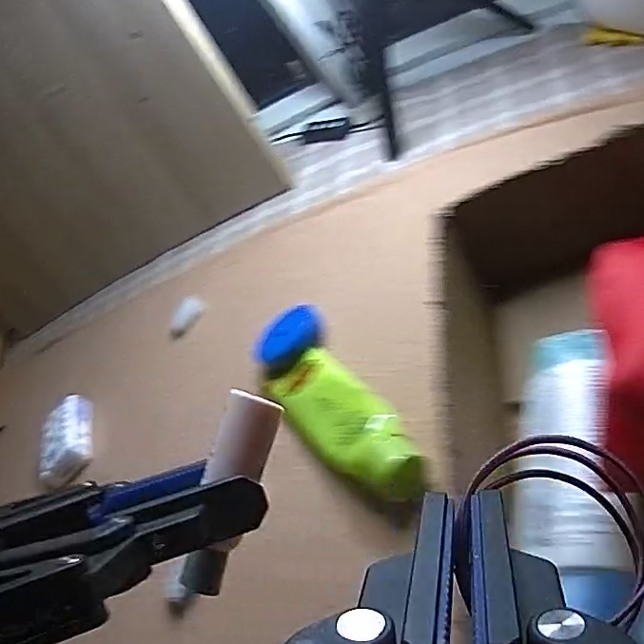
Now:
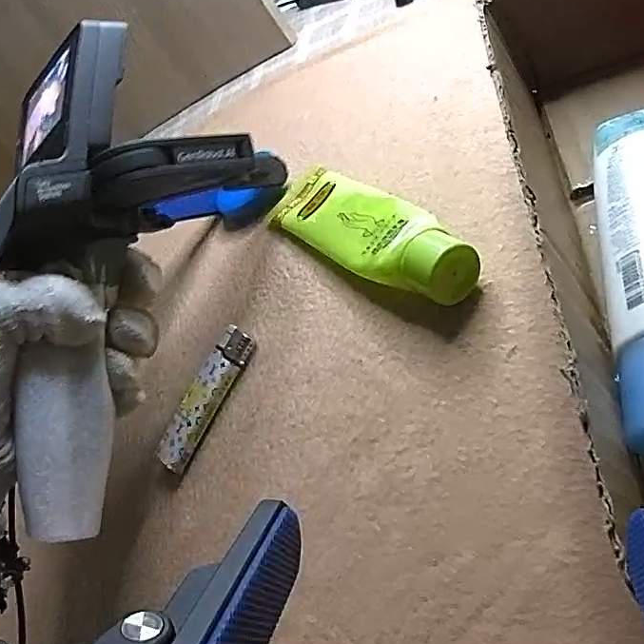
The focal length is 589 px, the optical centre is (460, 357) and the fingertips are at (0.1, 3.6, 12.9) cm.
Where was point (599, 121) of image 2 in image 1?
[539, 335]
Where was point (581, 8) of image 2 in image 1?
[532, 212]
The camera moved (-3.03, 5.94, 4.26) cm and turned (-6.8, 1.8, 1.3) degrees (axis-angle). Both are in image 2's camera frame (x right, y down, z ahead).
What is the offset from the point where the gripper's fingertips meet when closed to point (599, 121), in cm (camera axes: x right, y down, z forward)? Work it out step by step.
Match in image 1: (539, 335)
Lens distortion: too large to triangulate
Depth by eye ≈ 25.4 cm
Right of the camera ≈ 6.5 cm
Down from the camera ≈ -11.1 cm
Offset = (right, down, depth) - fingertips = (6.5, -11.1, 25.4) - (0.1, 3.6, 12.9) = (6.4, -14.7, 12.5) cm
Is that point where the fingertips would close? no
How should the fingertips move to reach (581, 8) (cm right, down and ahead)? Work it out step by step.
Match in image 1: (532, 212)
Lens distortion: too large to triangulate
Depth by eye ≈ 24.2 cm
Right of the camera ≈ 5.8 cm
Down from the camera ≈ -16.8 cm
Offset = (right, down, depth) - fingertips = (5.8, -16.8, 24.2) - (0.1, 3.6, 12.9) = (5.7, -20.4, 11.3) cm
Is that point where the fingertips would close? no
